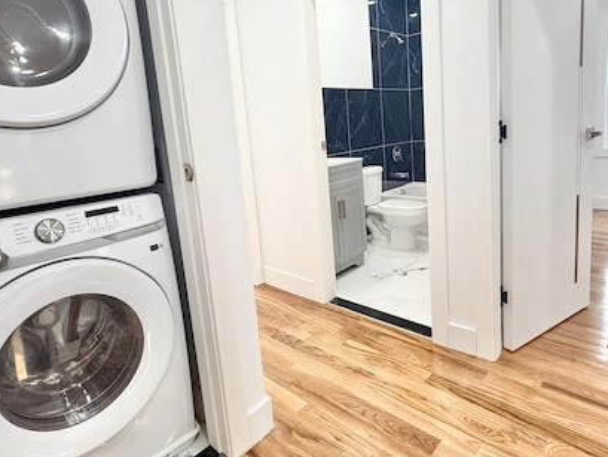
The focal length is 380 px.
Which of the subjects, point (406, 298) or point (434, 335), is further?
point (406, 298)

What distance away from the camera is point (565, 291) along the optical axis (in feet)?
6.46

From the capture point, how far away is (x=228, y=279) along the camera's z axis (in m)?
1.26

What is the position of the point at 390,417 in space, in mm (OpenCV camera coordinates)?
(324, 687, 1497)

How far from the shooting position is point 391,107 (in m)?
3.64

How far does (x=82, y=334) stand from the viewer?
1177 mm

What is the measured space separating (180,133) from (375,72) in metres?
2.84

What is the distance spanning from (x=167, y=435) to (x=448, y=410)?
999 mm

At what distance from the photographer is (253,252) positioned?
2750 millimetres

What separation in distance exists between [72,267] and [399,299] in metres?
1.87

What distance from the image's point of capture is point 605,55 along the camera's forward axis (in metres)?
3.61

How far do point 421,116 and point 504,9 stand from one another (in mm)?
2623

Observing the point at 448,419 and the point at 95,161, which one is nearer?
the point at 95,161

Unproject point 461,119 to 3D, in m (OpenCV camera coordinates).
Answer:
(0.67, -0.47, 1.54)

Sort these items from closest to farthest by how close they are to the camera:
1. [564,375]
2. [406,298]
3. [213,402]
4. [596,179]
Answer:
[213,402] → [564,375] → [406,298] → [596,179]

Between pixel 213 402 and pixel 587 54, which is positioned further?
pixel 587 54

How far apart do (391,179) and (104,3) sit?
3119 mm

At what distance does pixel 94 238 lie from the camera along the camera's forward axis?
41.5 inches

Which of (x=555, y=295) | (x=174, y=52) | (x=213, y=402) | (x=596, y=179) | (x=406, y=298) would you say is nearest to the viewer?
(x=174, y=52)

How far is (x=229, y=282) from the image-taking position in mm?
1262

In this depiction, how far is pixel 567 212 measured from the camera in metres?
1.87

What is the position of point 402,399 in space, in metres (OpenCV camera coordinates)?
(0.39, 0.66, 1.58)

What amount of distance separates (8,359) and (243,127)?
181cm
